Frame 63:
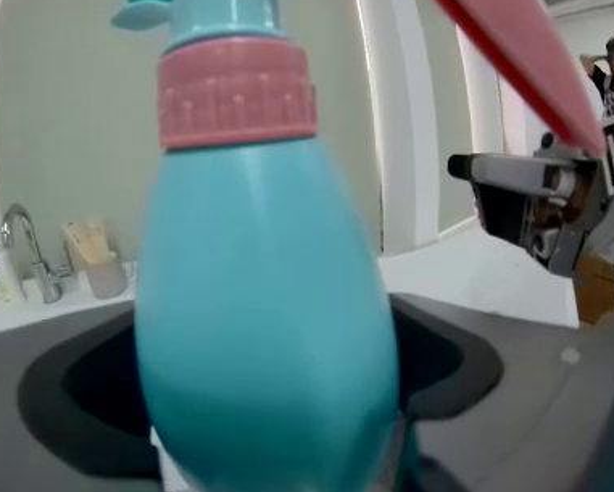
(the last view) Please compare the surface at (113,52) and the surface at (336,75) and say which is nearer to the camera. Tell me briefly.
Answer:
The surface at (113,52).
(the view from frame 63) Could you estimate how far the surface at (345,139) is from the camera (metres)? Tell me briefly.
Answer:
Approximately 0.979 m.
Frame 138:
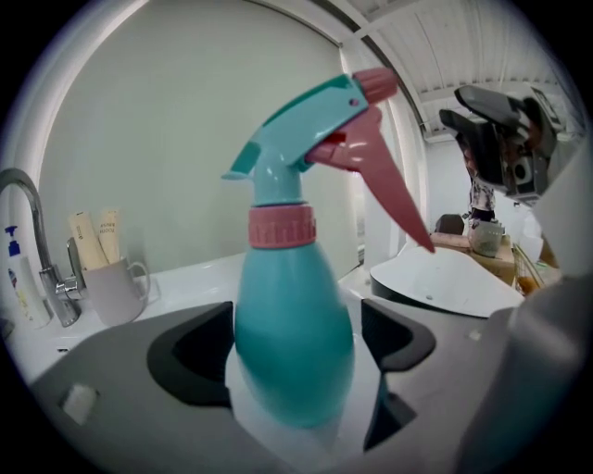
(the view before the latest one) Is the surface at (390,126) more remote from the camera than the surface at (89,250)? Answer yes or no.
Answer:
Yes
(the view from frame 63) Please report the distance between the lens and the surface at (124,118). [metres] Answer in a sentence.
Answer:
I'd estimate 0.524 m.
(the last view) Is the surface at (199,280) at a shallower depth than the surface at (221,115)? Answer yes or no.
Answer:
Yes
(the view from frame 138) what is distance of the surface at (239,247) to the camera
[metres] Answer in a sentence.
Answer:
I'd say 0.438 m.
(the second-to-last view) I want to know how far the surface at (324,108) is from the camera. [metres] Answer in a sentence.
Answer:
That's 0.883 m.
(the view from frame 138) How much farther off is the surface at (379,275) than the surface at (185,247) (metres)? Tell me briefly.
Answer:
Looks like 0.312 m.
